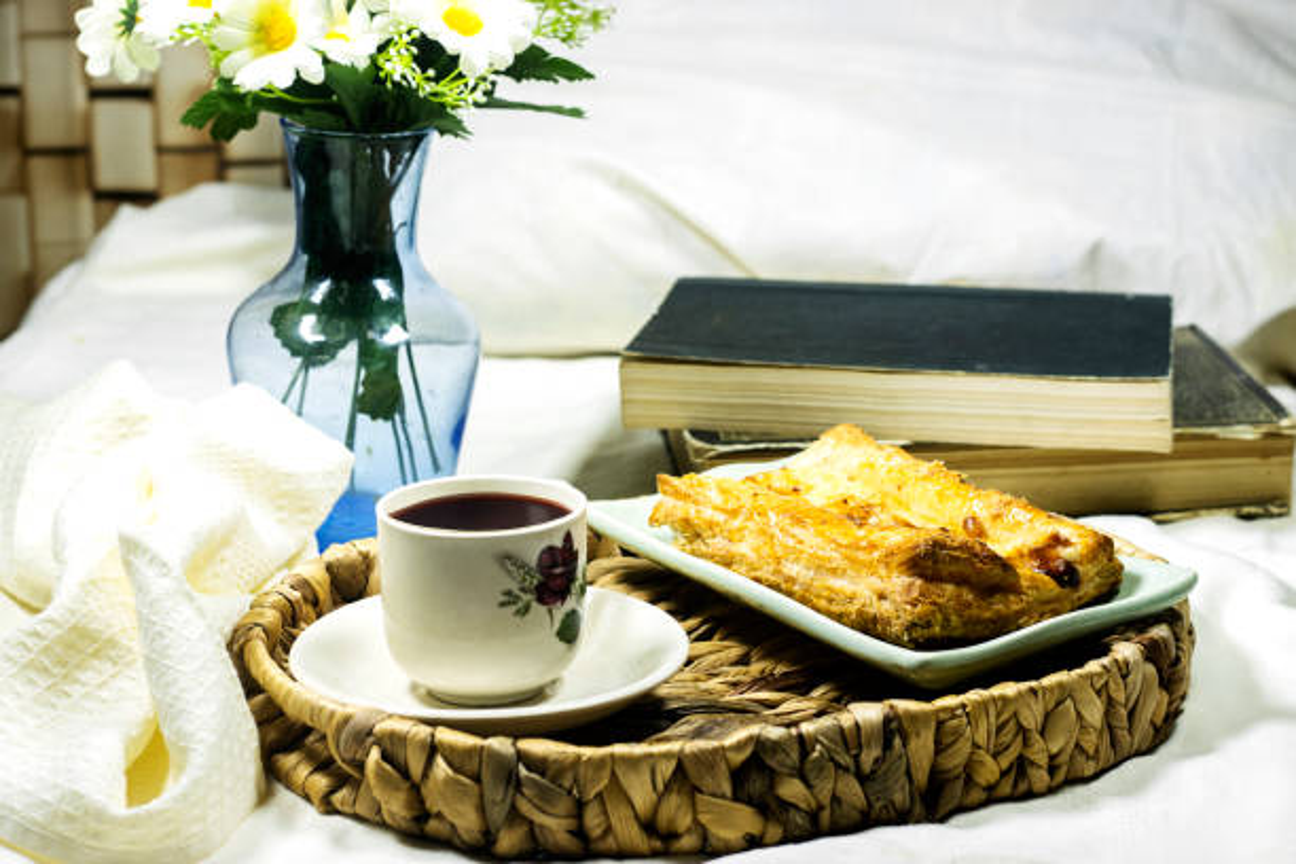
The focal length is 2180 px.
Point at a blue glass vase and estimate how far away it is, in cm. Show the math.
Pixel: (363, 322)
Edge pixels: (337, 132), (371, 534)
Size in the image = √((371 − 337)² + (534 − 132)²) = 403 px
Actual size ≈ 16.7 cm
Depth = focal length × actual size ÷ size in the image = 2180 × 16.7 ÷ 403 = 90.3 cm
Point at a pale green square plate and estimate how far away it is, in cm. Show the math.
Pixel: (873, 651)
Edge pixels: (589, 524), (1178, 600)
Size in the image = √((1178 − 589)² + (600 − 524)²) = 594 px
Actual size ≈ 20.2 cm
Depth = focal length × actual size ÷ size in the image = 2180 × 20.2 ÷ 594 = 74.1 cm
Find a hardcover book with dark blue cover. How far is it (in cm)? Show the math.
Pixel: (907, 363)
Edge pixels: (623, 354), (1170, 371)
Size in the image = √((1170 − 623)² + (371 − 354)²) = 547 px
Actual size ≈ 25.7 cm
Depth = focal length × actual size ÷ size in the image = 2180 × 25.7 ÷ 547 = 102.4 cm
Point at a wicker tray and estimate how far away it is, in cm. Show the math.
Pixel: (706, 733)
Edge pixels: (265, 742), (1180, 708)
Size in the image = √((1180 − 265)² + (742 − 708)²) = 916 px
Actual size ≈ 28.8 cm
Depth = focal length × actual size ÷ size in the image = 2180 × 28.8 ÷ 916 = 68.5 cm
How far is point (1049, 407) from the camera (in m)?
0.99
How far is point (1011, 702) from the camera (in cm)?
68.9
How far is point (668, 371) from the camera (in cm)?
102.8
